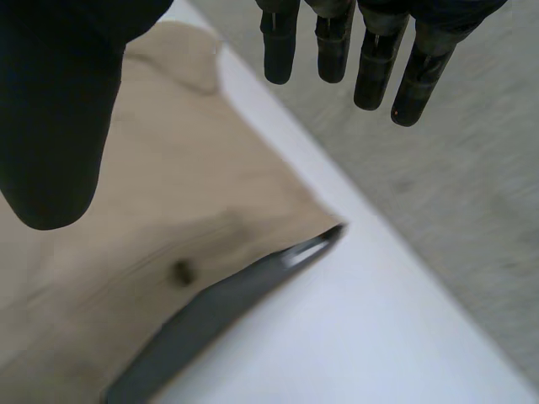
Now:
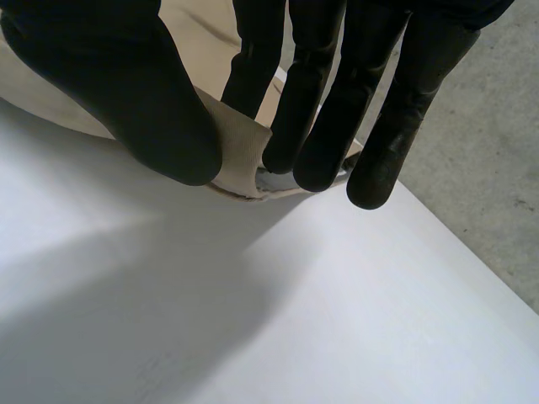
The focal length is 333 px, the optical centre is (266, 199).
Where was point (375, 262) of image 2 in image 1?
[336, 322]
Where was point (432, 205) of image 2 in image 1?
[424, 259]
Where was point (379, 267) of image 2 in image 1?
[340, 328]
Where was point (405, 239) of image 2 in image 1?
[380, 297]
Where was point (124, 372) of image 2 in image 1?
out of view
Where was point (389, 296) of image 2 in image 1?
[343, 360]
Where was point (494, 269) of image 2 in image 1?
[484, 331]
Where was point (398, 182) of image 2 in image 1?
[391, 232]
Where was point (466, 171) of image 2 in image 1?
[459, 228]
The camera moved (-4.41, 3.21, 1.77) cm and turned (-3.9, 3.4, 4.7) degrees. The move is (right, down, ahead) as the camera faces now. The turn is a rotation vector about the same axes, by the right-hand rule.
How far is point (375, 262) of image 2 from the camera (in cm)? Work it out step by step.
Match in image 1: (336, 322)
Lens distortion: small
Corrected for the turn = (336, 322) rotated by (3.9, -3.4, -4.7) degrees = (323, 291)
Parallax in x = 323 - 375 = -52 px
Pixels from centre = 323 - 266 = 57 px
Depth = (focal length · move right - pixels from centre · move ahead) / parallax = (333 · (-4.41) - 57 · 1.77) / (-52) = (-1468.53 - 100.89) / (-52) = -1569.42 / (-52) = 30.2 cm
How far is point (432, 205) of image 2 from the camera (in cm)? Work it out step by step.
Match in image 1: (424, 259)
Lens distortion: small
Corrected for the turn = (424, 259) rotated by (3.9, -3.4, -4.7) degrees = (403, 223)
Parallax in x = 403 - 432 = -29 px
Pixels from centre = 403 - 266 = 137 px
Depth = (focal length · move right - pixels from centre · move ahead) / parallax = (333 · (-4.41) - 137 · 1.77) / (-29) = (-1468.53 - 242.49) / (-29) = -1711.02 / (-29) = 59.0 cm
